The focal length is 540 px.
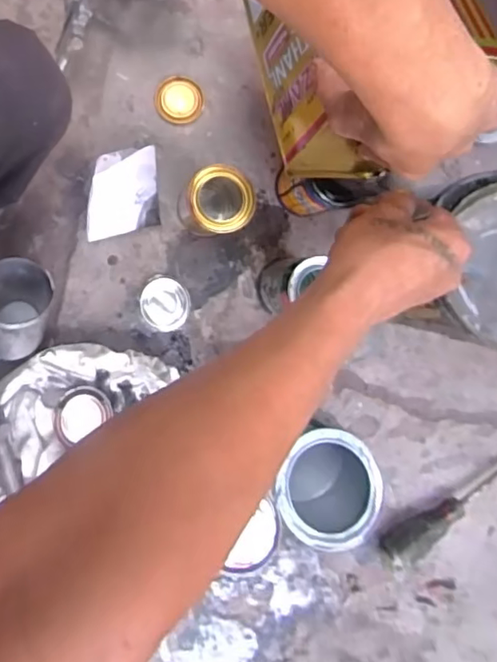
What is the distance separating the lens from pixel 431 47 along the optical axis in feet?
0.744

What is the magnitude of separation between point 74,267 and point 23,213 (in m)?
0.096

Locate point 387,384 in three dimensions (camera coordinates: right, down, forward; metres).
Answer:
(0.157, 0.040, 0.759)

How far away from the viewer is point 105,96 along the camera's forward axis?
0.632m

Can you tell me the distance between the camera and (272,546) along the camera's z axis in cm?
73.0

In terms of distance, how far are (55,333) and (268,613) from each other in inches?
15.25

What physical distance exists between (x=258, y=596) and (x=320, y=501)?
0.446 feet

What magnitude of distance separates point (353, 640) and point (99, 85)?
2.328 ft

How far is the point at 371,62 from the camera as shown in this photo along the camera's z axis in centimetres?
22.7

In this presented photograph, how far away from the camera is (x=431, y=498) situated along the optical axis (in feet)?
2.569

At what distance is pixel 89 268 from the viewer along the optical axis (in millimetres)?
665

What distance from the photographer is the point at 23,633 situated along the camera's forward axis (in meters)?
0.241

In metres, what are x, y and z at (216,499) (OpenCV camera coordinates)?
(-0.020, 0.067, 0.290)

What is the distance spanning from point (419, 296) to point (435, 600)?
1.636 feet

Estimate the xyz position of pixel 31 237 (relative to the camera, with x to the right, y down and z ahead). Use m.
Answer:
(-0.277, -0.120, 0.648)

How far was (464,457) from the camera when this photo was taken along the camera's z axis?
796mm

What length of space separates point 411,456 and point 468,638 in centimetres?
19.2

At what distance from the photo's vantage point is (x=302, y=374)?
1.100 ft
